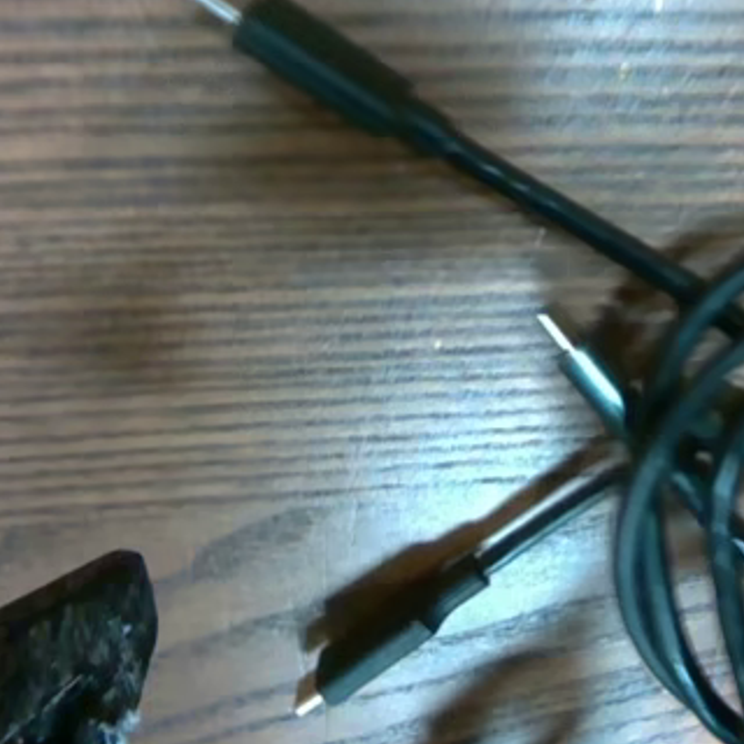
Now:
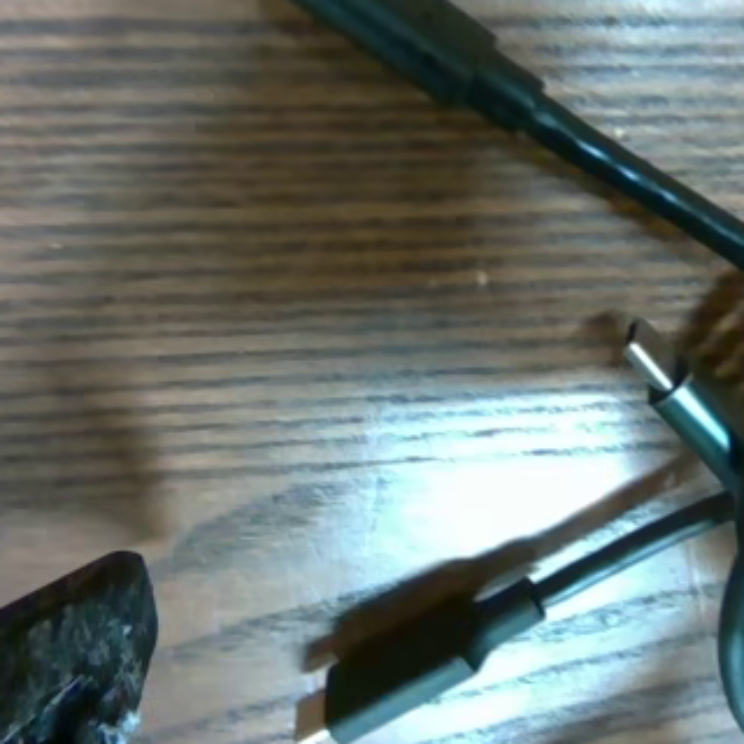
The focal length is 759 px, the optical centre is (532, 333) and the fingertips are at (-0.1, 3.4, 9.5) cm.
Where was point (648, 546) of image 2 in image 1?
[566, 513]
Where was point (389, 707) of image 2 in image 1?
[365, 669]
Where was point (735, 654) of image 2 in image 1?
[624, 566]
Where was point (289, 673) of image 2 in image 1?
[287, 662]
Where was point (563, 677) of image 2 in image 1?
[506, 635]
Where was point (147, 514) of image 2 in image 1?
[173, 530]
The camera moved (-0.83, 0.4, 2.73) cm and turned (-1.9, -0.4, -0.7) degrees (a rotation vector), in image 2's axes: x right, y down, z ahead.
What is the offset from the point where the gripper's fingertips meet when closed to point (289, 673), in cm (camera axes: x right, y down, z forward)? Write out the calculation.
In image 1: (287, 662)
Lens distortion: small
Without the rotation = (287, 662) rotated by (1.9, 0.4, 0.7) degrees = (292, 629)
Disparity in y = 629 − 673 = -44 px
Pixels from centre = 629 − 333 = 296 px
Depth = (focal length × move down − pixels from centre × move ahead) / disparity = (759 × 0.4 − 296 × 2.73) / (-44) = (303.6 − 808.08) / (-44) = -504.48 / (-44) = 11.5 cm
Right of the camera = (x − centre x) × depth / focal length = (289 − 532) × 11.5 / 759 = -3.7 cm
Down from the camera = (y − centre y) × depth / focal length = (673 − 333) × 11.5 / 759 = 5.2 cm
From the fingertips = (right, down, depth) − fingertips = (-3.7, 5.2, 11.5) − (-0.1, 3.4, 9.5) = (-3.6, 1.8, 2.0) cm
Would the fingertips close on that exact spot? no
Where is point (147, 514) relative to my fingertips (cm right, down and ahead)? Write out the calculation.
In image 1: (173, 530)
Lens distortion: small
Without the rotation = (173, 530) rotated by (1.9, 0.4, 0.7) degrees = (180, 498)
Disparity in x = 180 − 147 = 33 px
Pixels from centre = 180 − 532 = -352 px
Depth = (focal length × move right − pixels from centre × move ahead) / disparity = (759 × (-0.83) − (-352) × 2.73) / 33 = (-629.97 − (-960.96)) / 33 = 330.99 / 33 = 10.0 cm
Right of the camera = (x − centre x) × depth / focal length = (147 − 532) × 10.0 / 759 = -5.1 cm
Down from the camera = (y − centre y) × depth / focal length = (514 − 333) × 10.0 / 759 = 2.4 cm
From the fingertips = (right, down, depth) − fingertips = (-5.1, 2.4, 10.0) − (-0.1, 3.4, 9.5) = (-5.0, -1.0, 0.5) cm
Would the fingertips close on that exact spot? no
